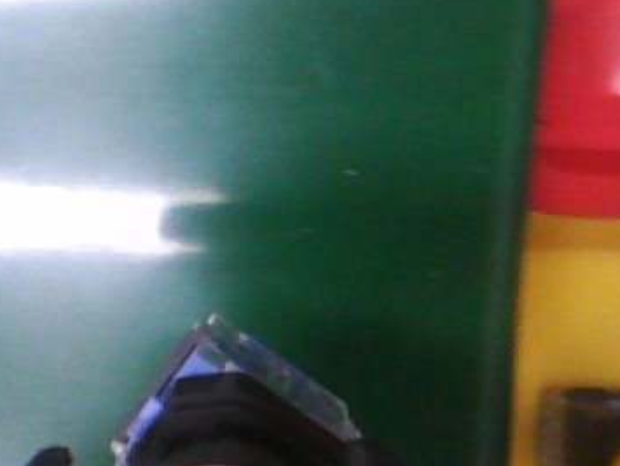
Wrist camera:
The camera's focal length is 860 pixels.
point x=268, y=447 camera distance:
124 millimeters
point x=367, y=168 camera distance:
237 millimeters
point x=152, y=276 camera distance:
231 millimeters
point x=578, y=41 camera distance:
313 millimeters
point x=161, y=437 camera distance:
125 millimeters
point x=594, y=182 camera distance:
283 millimeters
